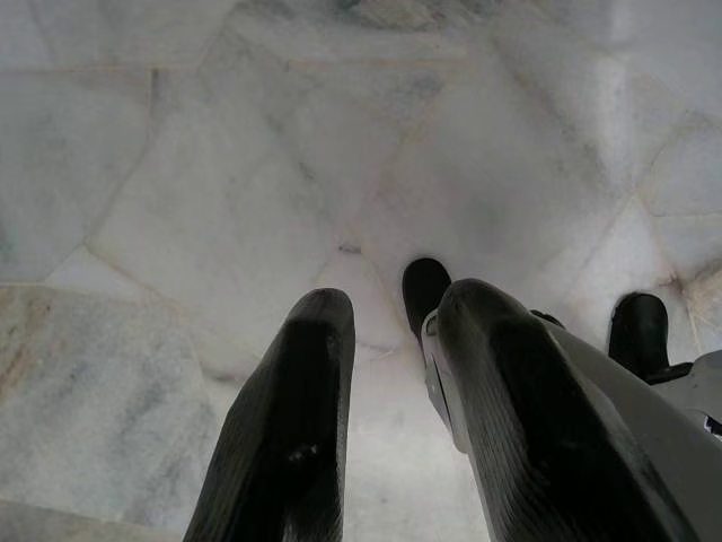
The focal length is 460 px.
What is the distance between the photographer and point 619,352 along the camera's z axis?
64.1 cm

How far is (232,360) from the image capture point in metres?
0.671

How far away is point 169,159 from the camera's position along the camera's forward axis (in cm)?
67.6

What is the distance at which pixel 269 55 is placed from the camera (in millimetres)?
670

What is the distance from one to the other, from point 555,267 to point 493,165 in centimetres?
17.0

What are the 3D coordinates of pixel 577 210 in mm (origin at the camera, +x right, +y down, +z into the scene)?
(299, -87, 652)

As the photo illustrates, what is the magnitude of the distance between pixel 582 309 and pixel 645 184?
0.201 m

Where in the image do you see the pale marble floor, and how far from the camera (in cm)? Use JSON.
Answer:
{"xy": [227, 169], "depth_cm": 67.2}

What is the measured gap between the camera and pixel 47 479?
0.680m

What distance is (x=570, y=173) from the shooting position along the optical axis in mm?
653

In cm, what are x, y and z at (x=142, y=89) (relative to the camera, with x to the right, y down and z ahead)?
(-33.7, -27.2, 67.9)

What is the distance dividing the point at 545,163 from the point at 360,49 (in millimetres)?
314

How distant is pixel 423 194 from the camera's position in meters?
0.657

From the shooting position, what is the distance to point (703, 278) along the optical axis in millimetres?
646

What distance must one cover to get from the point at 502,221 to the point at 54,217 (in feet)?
2.184
